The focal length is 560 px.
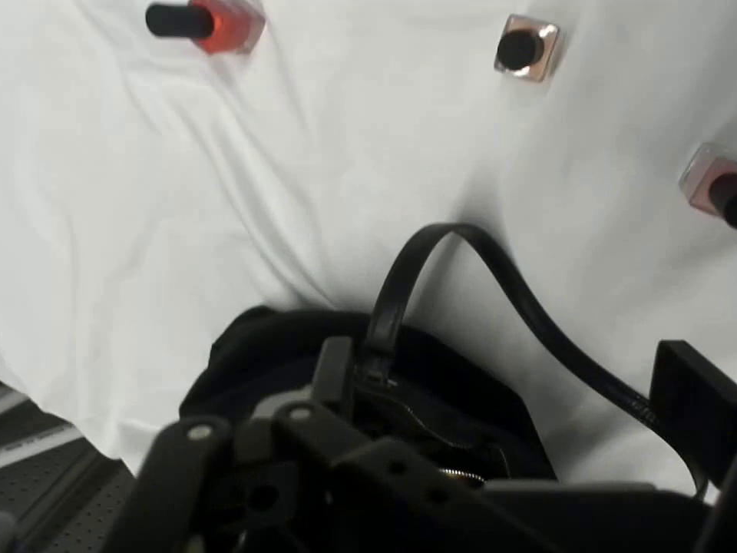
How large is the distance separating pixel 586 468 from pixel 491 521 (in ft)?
1.196

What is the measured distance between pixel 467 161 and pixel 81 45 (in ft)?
0.974

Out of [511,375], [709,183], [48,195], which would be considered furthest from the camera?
[48,195]

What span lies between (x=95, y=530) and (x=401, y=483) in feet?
3.863

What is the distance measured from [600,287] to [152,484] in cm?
31.1

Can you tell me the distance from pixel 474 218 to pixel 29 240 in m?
0.403

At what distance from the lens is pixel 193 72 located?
398 mm

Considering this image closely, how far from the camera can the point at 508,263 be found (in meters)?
0.361

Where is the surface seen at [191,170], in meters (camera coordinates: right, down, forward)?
(-0.131, -0.079, 0.428)

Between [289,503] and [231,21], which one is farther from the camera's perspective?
[231,21]

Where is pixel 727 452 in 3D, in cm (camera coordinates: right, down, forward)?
(8.1, 4.0, 12.3)

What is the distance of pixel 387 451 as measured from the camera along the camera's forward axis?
96mm

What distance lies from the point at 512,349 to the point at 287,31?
25.6 centimetres

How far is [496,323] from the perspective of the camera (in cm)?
38.1

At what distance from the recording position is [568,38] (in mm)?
305

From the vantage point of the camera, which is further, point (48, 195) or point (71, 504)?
point (71, 504)

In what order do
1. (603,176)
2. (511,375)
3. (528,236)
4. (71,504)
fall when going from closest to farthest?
1. (603,176)
2. (528,236)
3. (511,375)
4. (71,504)

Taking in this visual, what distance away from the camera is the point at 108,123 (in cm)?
44.1

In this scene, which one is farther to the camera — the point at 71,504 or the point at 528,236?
the point at 71,504

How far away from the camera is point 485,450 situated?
1.162 feet

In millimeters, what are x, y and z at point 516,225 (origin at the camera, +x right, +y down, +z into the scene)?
(94, -32, 353)

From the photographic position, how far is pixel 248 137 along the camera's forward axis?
1.313 ft

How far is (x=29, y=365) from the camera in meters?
0.582
